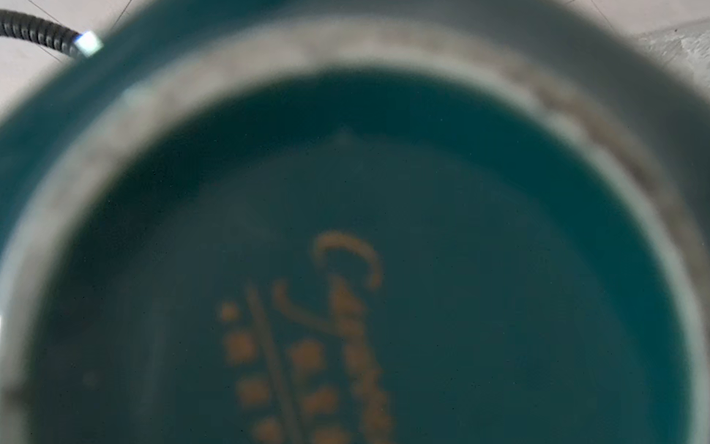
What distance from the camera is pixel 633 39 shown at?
2.232 ft

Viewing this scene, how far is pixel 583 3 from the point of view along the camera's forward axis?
702 mm

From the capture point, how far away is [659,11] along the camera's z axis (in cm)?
62.1

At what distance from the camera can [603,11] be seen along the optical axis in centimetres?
68.9
